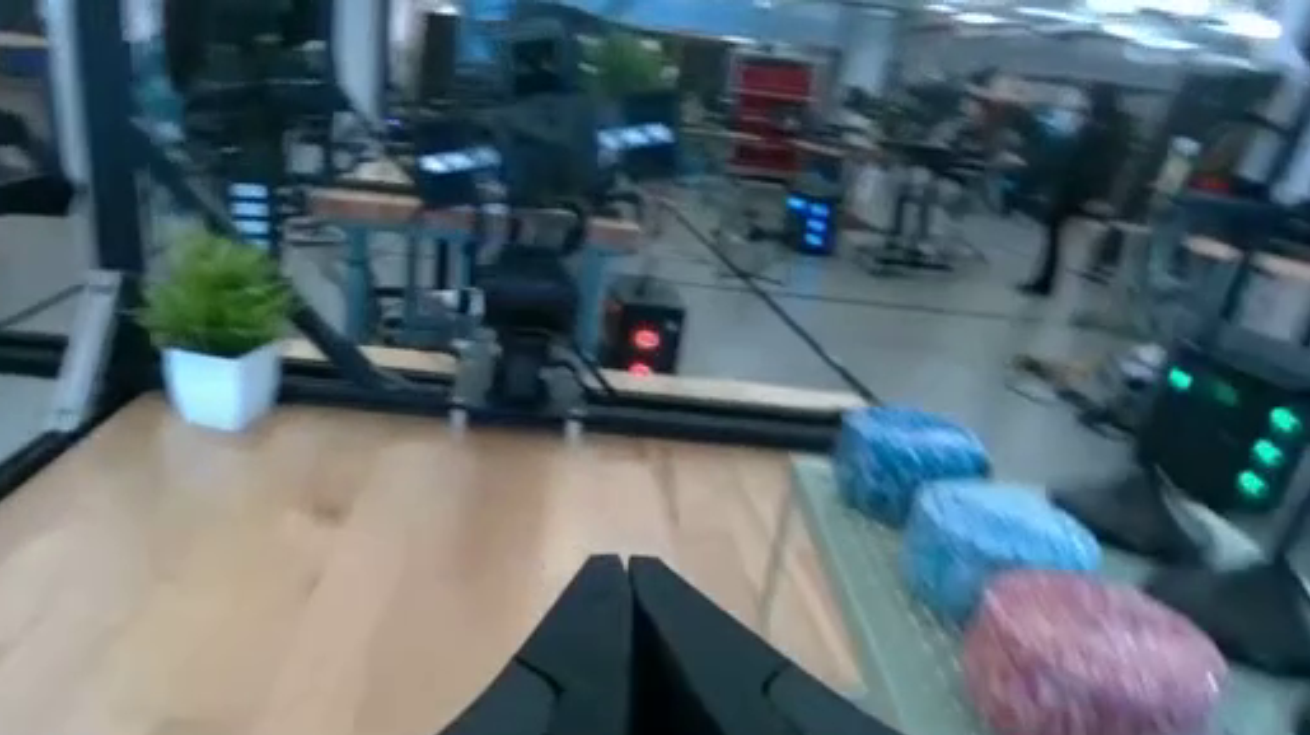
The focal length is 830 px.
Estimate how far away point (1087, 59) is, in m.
4.57
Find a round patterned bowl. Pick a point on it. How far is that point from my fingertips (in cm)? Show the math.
Where the fingertips would meet: pixel (633, 592), depth ≈ 10.9 cm
Round patterned bowl: pixel (990, 530), depth ≈ 29.2 cm
Ahead = object depth − fingertip depth = 29.2 − 10.9 = 18.3 cm
Right of the fingertips ≈ 14.5 cm
Down from the fingertips ≈ 0.9 cm
Straight-line distance = √(ahead² + right² + down²) = √(18.3² + 14.5² + 0.9²) = 23.4 cm
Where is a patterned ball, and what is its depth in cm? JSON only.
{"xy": [1092, 670], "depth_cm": 21.9}
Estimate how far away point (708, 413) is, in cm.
83.3
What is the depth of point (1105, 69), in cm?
452.6
